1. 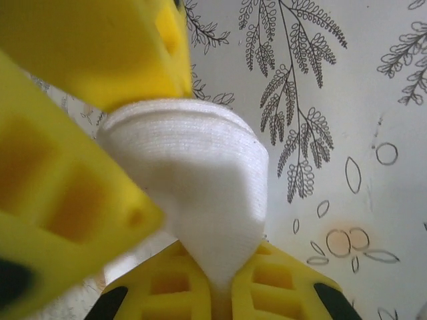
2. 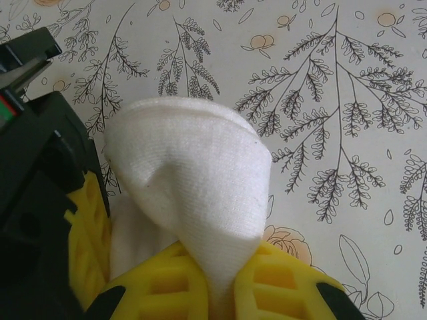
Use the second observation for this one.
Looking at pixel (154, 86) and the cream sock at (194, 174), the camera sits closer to the cream sock at (194, 174).
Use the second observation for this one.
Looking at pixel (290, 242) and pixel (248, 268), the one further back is pixel (290, 242).
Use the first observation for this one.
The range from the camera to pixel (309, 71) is 9.0cm.
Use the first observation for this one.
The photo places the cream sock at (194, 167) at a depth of 6.8cm.
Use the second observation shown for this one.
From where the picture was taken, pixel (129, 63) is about 16.6cm away.
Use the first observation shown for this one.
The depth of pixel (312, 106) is 9.0cm.
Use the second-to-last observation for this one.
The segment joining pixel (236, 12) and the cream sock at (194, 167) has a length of 7.7cm.
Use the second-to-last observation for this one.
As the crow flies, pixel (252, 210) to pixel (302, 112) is 4.1cm.
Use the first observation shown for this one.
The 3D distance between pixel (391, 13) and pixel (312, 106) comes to 3.3cm.
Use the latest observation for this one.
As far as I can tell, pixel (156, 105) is 7.0cm from the camera.
